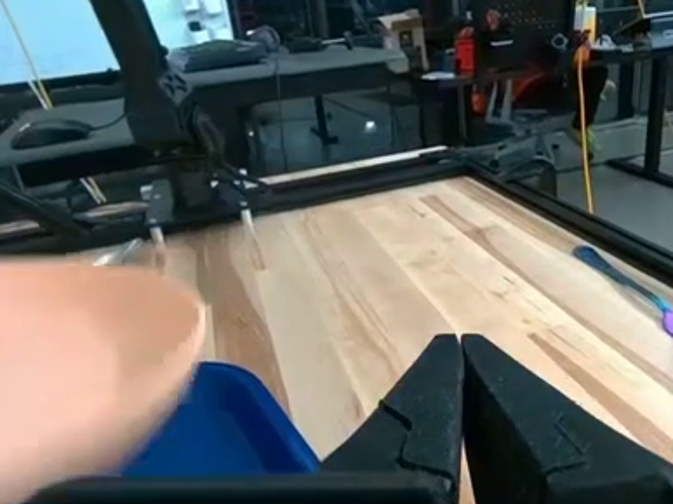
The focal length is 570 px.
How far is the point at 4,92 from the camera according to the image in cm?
272.5

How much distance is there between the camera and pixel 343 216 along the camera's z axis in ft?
2.33

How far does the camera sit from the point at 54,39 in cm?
268.5

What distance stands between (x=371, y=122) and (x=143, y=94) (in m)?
3.39

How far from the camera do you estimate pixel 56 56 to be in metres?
2.71

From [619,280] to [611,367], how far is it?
0.424 ft

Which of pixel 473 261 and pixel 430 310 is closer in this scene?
pixel 430 310

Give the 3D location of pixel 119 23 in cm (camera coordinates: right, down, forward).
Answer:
(-21.8, -23.2, 60.7)

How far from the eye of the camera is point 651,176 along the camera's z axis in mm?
3393

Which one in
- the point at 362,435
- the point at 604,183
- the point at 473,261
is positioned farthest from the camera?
the point at 604,183

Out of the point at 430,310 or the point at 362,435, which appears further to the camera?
the point at 430,310

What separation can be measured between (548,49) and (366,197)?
7.553 ft

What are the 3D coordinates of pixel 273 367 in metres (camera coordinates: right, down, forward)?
(-0.044, 0.086, 0.424)

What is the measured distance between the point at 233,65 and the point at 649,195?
113.27 inches

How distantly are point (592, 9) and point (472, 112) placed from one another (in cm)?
84.8

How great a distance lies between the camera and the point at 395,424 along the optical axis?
68 millimetres

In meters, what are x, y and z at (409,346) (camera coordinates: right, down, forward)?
(0.056, 0.071, 0.420)

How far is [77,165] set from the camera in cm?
107.1

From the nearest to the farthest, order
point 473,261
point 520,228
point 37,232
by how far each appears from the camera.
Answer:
point 473,261 < point 520,228 < point 37,232

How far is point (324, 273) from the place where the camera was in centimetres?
56.6

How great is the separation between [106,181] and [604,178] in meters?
3.36

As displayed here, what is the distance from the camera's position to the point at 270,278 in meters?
0.57

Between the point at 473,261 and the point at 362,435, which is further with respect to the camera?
the point at 473,261
